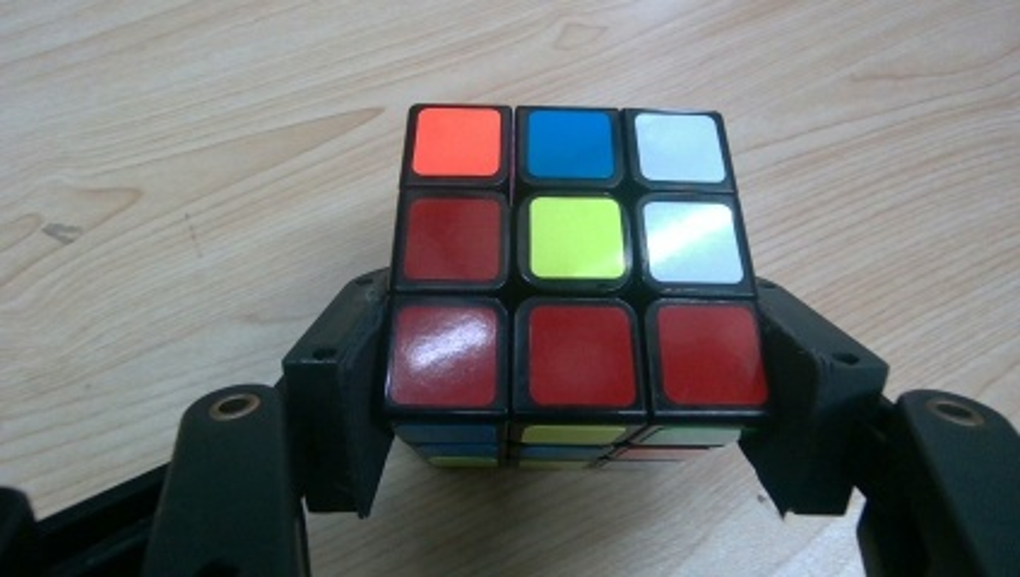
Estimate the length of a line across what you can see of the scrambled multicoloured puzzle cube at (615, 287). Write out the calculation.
Physical size ≈ 5.9 cm
Edge pixels: (393, 287), (754, 287)
Size in the image = 754 - 393 = 361 px
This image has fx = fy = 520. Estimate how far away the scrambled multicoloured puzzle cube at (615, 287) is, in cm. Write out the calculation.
Distance = focal length * physical size / size in the image = 520 * 5.9 / 361 = 8.5 cm
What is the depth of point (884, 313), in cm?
14.3
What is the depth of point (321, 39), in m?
0.174
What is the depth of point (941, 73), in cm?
18.4
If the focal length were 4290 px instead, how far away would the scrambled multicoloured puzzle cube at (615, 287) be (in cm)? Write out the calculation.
Distance = focal length * physical size / size in the image = 4290 * 5.9 / 361 = 70.1 cm
